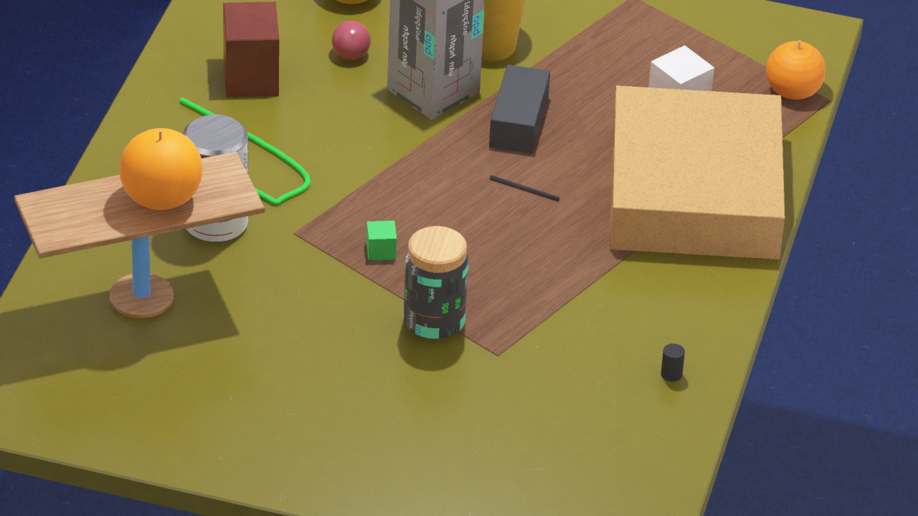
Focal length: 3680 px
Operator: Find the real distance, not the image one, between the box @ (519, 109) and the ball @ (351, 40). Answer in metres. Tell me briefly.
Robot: Roughly 0.22 meters in a straight line.
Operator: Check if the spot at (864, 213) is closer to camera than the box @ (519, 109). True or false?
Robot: False
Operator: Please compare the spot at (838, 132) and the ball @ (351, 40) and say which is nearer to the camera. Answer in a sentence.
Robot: The ball @ (351, 40) is nearer.
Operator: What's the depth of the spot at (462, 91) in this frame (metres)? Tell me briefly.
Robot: About 3.95 meters from the camera.
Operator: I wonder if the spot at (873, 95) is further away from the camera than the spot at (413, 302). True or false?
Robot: True
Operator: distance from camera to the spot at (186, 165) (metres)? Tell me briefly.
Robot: Approximately 3.57 meters.
